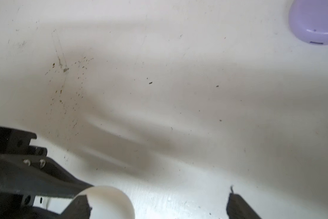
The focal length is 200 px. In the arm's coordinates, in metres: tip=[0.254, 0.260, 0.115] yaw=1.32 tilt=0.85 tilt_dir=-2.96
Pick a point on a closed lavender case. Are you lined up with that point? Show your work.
Closed lavender case: at (327, 12)
Where the gripper would land if it went straight down: (205, 180)
Offset right in the image ≈ 0.110 m
Offset up in the image ≈ 0.120 m
Image right, in the arm's axes = (cos(yaw), sin(yaw)) = (cos(1.32), sin(1.32)) = (0.248, 0.969)
Image up, in the arm's axes = (-sin(yaw), cos(yaw)) = (-0.969, 0.248)
Move = offset right · image right + offset up · image up = 0.110 · (0.248, 0.969) + 0.120 · (-0.969, 0.248) = (-0.089, 0.136) m
New position = tip + move = (0.254, 0.260) + (-0.089, 0.136) = (0.165, 0.396) m
Length of the move = √((-0.089)² + 0.136²) = 0.163 m
Lined up (within 0.02 m)? 0.163 ≥ 0.02, so no
